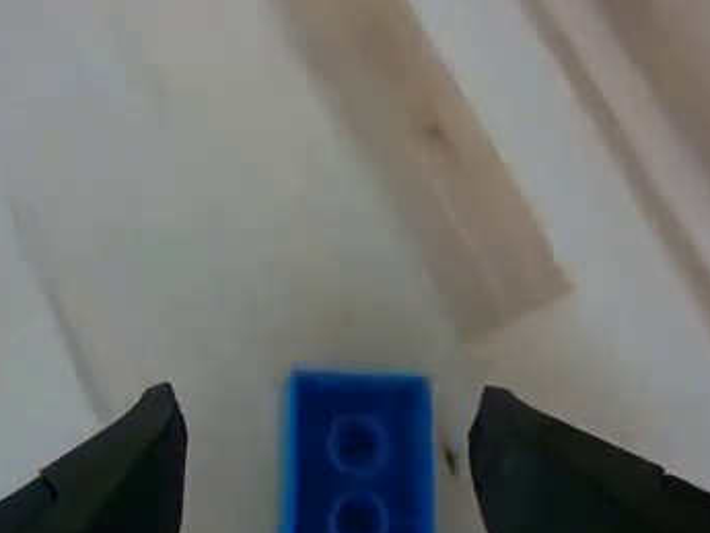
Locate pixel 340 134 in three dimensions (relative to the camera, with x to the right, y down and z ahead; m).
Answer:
(-0.005, -0.039, 0.200)

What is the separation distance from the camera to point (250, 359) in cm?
17.0

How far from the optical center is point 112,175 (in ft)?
0.580

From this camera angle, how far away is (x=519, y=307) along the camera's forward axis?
0.196m

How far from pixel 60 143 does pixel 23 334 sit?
5.5 centimetres

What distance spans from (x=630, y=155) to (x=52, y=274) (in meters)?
0.178

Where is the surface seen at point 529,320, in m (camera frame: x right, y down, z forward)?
(0.048, 0.015, 0.196)

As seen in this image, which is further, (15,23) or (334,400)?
(15,23)

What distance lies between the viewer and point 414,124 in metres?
0.208

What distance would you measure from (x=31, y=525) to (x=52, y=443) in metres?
0.103

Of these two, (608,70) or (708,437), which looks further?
(608,70)

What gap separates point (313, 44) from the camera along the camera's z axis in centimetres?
20.8

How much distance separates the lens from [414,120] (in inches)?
8.20

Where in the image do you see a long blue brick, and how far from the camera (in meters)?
(359, 529), 0.145 meters

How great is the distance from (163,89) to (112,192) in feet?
0.117

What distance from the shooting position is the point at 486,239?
0.201 metres

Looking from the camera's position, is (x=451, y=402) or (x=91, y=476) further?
(x=451, y=402)

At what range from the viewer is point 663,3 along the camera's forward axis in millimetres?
251
